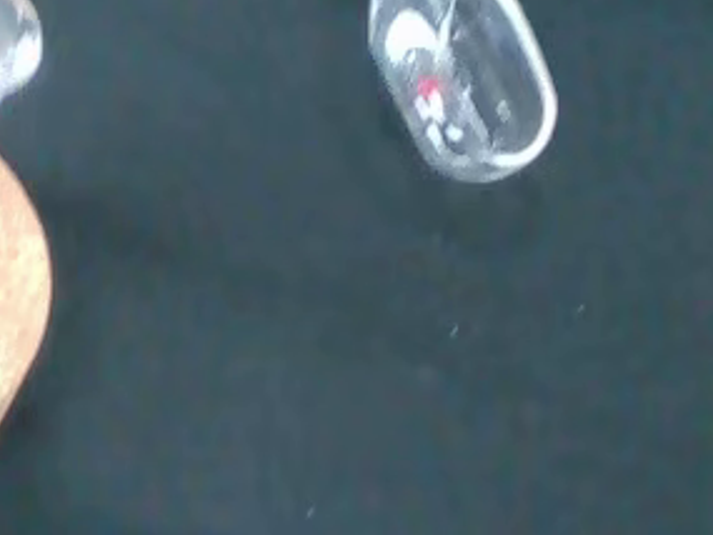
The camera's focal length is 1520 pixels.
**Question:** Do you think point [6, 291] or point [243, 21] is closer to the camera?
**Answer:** Point [6, 291].

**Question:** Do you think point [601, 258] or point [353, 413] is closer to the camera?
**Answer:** Point [353, 413].

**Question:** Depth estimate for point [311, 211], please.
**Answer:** 36.1 cm.

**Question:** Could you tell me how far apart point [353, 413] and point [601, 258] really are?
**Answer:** 9.1 cm.

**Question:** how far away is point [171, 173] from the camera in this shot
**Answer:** 34.8 cm.

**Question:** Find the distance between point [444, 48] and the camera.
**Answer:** 39.4 cm.

